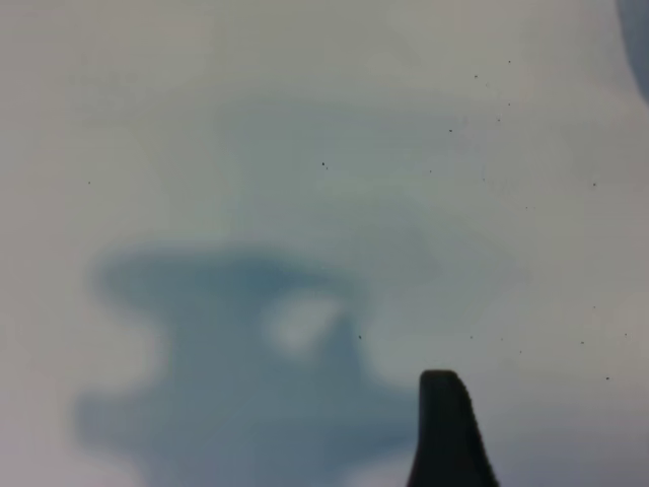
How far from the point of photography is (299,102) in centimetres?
37.2

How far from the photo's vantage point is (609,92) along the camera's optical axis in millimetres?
380

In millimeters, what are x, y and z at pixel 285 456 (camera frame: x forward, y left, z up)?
(280, 24, -120)

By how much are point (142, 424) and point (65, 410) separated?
4.4cm

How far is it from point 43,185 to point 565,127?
13.91 inches

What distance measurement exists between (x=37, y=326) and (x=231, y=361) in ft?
0.38

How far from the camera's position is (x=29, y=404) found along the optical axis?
28.9cm

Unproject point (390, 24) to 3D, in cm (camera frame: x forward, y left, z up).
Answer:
(39.9, -4.5, 15.5)

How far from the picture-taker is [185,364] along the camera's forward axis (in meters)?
0.30

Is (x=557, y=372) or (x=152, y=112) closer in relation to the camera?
(x=557, y=372)

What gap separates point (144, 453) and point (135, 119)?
214mm

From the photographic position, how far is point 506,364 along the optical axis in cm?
30.3

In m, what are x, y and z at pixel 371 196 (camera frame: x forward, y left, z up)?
(0.344, -0.027, 0.022)

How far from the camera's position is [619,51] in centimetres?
39.5

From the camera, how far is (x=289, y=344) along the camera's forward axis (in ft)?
1.00

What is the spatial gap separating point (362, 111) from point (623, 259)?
0.19 m

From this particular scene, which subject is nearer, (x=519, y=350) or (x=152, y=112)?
(x=519, y=350)

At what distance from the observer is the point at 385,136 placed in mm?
362

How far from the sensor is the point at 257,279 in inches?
12.56

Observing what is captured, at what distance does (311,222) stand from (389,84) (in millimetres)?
122
